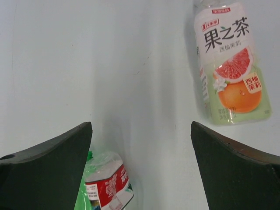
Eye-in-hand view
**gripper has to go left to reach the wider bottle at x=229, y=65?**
no

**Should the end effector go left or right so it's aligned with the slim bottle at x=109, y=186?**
Hmm, left.

